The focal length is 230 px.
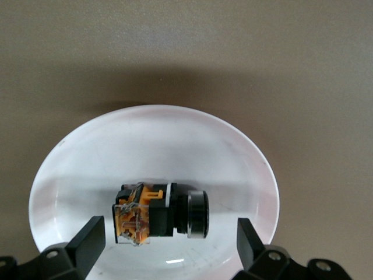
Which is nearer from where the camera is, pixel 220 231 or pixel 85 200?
pixel 85 200

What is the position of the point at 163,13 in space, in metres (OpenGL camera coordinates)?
(-0.016, 0.079, -0.138)

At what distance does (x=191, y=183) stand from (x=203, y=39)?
10.5 cm

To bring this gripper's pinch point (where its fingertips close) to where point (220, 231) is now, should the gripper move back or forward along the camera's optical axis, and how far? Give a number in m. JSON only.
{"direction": "forward", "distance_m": 0.034}

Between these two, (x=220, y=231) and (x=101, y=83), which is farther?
(x=220, y=231)

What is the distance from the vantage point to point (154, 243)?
197mm

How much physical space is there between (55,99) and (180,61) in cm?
8.8

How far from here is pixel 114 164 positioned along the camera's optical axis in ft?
0.547

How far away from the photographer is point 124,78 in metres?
0.150

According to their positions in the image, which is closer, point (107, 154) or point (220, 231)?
point (107, 154)

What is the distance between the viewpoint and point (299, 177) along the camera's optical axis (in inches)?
7.44

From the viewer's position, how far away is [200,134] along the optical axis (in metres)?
0.160

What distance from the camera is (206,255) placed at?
0.678 ft

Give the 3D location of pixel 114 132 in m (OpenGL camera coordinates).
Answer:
(-0.051, 0.006, -0.156)

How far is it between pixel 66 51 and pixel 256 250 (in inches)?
6.29

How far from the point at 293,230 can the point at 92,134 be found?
0.193 m

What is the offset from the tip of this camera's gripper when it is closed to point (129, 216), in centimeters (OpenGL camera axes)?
(-2.9, 0.8, 1.0)

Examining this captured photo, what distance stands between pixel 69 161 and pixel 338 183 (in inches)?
8.62

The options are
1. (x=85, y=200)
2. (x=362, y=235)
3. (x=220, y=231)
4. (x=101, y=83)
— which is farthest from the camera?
(x=362, y=235)

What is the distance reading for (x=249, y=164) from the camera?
0.169 metres

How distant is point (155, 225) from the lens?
0.508 ft

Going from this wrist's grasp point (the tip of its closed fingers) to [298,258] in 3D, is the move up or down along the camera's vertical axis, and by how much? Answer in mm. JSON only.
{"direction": "down", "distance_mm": 58}

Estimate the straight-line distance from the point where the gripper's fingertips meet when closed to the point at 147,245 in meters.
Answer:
0.052

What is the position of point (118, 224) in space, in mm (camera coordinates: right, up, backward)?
(-47, -57, -154)

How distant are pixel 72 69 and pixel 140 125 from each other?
5.7 cm

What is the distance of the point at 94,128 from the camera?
0.478 feet

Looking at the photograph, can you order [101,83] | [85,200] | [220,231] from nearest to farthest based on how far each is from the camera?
[101,83] → [85,200] → [220,231]
